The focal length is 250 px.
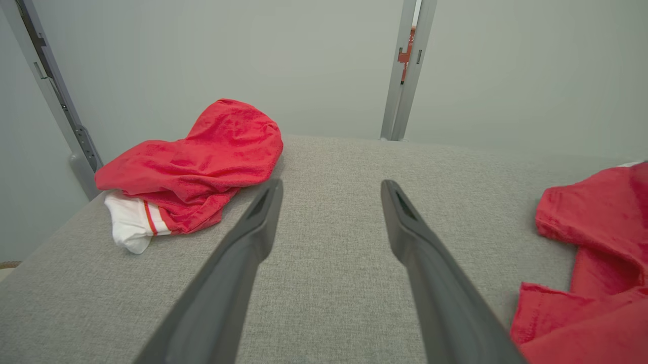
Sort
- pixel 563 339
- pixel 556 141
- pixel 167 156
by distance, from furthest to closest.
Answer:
pixel 556 141, pixel 167 156, pixel 563 339

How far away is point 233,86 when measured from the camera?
2.333 ft

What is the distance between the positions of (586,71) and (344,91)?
0.692 metres

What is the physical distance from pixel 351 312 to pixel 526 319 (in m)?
0.132

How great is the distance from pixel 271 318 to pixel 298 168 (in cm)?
20.4

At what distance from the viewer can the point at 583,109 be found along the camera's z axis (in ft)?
2.370

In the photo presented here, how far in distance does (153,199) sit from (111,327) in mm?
119

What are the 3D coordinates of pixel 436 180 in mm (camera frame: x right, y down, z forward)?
(156, 9, 340)

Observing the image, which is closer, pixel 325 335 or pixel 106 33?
pixel 325 335

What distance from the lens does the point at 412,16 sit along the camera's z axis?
0.615 metres

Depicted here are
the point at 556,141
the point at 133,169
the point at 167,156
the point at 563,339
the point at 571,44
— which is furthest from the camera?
the point at 556,141

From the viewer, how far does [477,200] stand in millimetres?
303

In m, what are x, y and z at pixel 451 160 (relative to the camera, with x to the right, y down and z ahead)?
(0.208, -0.022, 0.399)

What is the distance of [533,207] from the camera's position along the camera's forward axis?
29.7cm

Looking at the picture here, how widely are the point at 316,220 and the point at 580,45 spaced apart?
887 mm

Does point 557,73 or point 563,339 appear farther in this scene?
point 557,73

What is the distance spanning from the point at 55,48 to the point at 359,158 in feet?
3.021

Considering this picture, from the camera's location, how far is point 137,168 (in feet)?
0.888

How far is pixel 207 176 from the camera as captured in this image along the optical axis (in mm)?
279

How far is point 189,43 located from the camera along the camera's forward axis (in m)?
0.652

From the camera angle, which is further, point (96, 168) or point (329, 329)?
point (96, 168)

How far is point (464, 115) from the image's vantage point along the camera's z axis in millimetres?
742

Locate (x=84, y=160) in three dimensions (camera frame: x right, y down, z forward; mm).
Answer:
(-608, -33, 605)
